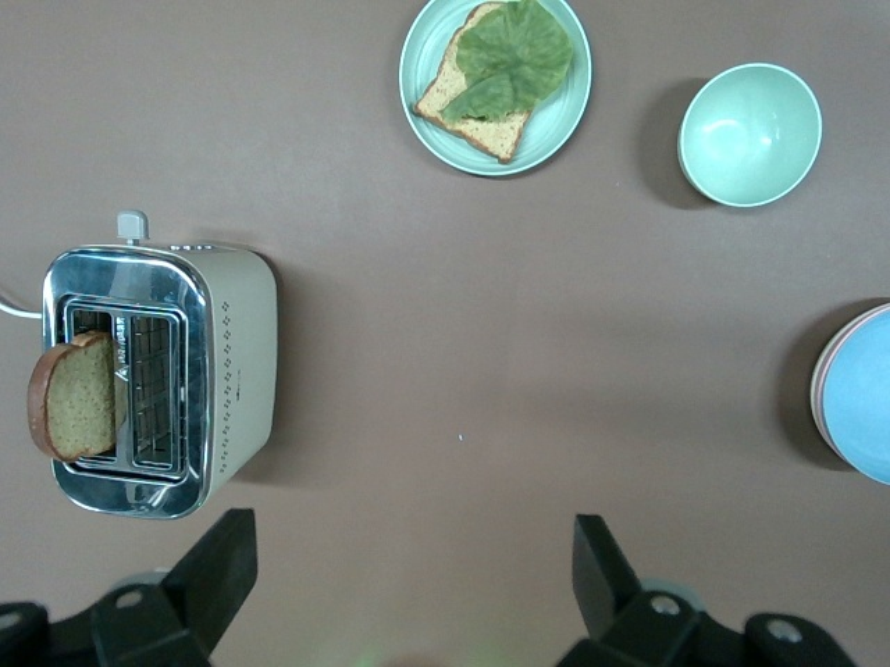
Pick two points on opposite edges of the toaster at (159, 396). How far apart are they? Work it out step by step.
Real span: about 25.2 cm
Opposite edges: (159, 246), (159, 517)
Span in pixels = 517 - 246 = 271 px
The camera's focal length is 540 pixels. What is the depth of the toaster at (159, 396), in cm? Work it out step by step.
Depth = focal length * real span / span in pixels = 540 * 25.2 / 271 = 50.2 cm
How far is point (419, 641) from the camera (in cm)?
70.2
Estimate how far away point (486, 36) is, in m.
0.54
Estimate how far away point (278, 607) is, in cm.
70.5
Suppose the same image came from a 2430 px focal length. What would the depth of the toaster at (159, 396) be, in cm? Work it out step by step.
Depth = focal length * real span / span in pixels = 2430 * 25.2 / 271 = 226.0 cm
